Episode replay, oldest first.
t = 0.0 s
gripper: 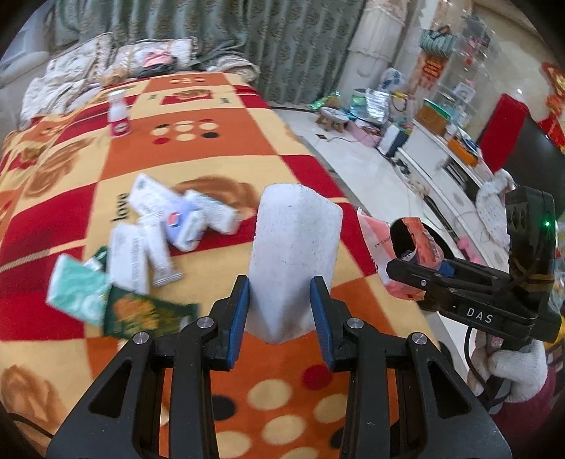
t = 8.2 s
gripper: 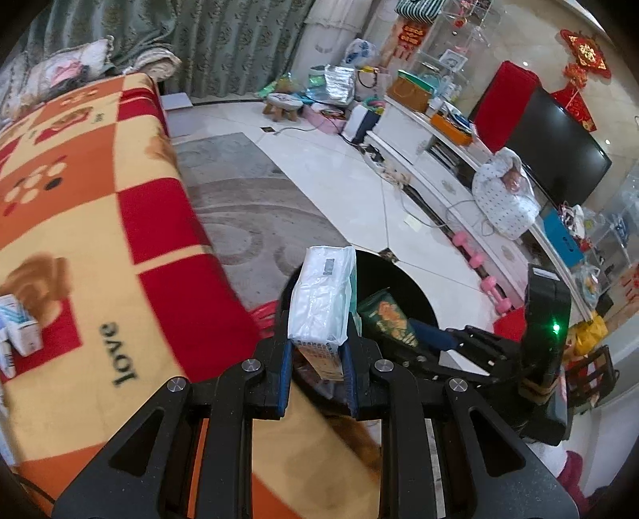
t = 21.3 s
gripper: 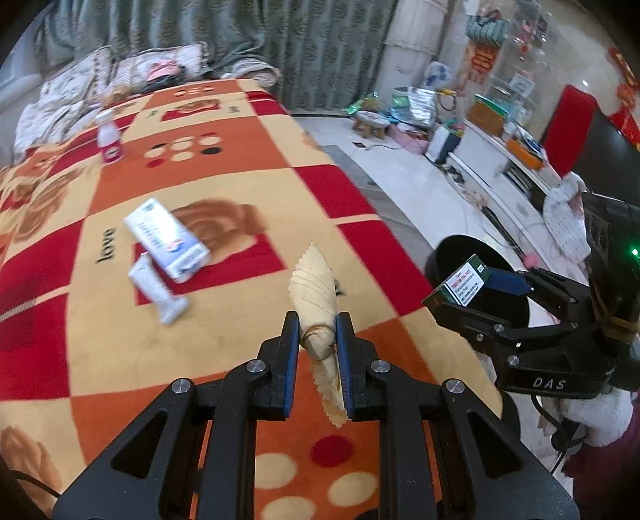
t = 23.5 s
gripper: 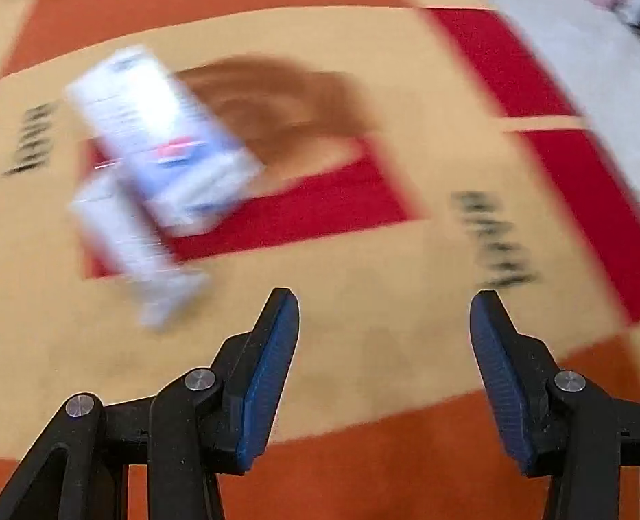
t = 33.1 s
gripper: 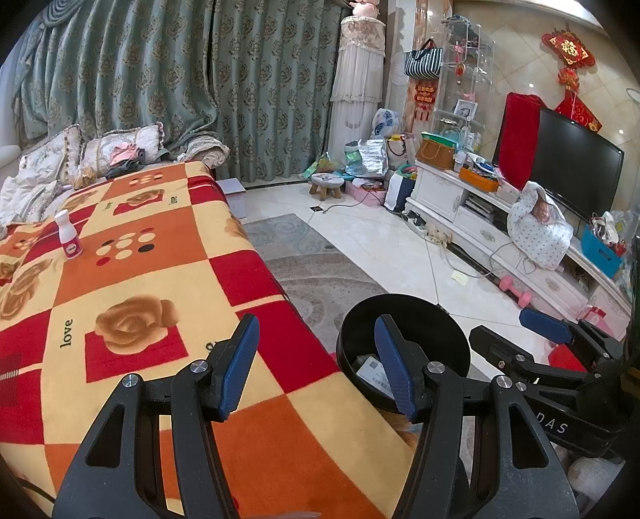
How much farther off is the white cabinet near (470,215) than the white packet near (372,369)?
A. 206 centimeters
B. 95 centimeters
B. 95 centimeters

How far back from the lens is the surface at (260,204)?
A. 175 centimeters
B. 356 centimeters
A. 175 centimeters

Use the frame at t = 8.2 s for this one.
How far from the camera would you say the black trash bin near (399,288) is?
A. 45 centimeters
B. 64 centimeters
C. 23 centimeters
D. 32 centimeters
D. 32 centimeters

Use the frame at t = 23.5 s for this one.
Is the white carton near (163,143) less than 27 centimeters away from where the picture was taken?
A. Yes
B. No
A. Yes

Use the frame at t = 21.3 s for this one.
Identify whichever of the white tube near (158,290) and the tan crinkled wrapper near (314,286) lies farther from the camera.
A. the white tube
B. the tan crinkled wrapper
A. the white tube

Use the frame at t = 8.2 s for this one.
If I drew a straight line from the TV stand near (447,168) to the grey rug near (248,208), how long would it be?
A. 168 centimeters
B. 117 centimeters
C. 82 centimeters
B. 117 centimeters

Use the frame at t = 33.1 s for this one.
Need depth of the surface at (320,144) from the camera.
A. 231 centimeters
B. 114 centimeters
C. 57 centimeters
A. 231 centimeters

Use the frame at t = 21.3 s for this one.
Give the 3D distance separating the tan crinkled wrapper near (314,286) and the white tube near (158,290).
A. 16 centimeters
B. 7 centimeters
A. 16 centimeters

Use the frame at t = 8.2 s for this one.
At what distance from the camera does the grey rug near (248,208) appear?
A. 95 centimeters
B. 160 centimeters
A. 95 centimeters

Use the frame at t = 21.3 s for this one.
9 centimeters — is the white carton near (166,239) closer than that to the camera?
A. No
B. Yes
A. No

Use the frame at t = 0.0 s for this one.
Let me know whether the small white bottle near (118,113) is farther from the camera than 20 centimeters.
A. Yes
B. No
A. Yes

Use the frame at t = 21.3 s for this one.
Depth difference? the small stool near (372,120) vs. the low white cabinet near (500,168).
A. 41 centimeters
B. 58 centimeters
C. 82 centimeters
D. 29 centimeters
A. 41 centimeters

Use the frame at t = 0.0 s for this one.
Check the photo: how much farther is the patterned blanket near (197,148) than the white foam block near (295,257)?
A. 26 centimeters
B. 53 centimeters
A. 26 centimeters

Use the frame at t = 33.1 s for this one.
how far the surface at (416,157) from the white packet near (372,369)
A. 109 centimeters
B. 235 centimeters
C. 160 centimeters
C. 160 centimeters

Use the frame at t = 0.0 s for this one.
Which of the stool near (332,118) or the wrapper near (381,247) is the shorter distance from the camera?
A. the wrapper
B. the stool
A. the wrapper

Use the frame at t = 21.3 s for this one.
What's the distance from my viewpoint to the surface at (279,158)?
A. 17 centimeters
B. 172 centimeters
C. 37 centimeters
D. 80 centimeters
C. 37 centimeters

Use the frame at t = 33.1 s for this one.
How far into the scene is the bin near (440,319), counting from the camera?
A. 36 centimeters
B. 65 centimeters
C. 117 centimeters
A. 36 centimeters

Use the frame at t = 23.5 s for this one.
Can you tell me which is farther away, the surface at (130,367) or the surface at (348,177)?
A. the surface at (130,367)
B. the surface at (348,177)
B. the surface at (348,177)

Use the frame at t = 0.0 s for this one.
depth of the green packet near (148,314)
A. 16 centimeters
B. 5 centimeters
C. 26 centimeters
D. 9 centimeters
A. 16 centimeters

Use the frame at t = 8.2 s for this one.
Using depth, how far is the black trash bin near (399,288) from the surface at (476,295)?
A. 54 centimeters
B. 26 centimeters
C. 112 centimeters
C. 112 centimeters

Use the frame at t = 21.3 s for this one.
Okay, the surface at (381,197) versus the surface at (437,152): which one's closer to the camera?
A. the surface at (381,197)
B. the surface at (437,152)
A. the surface at (381,197)

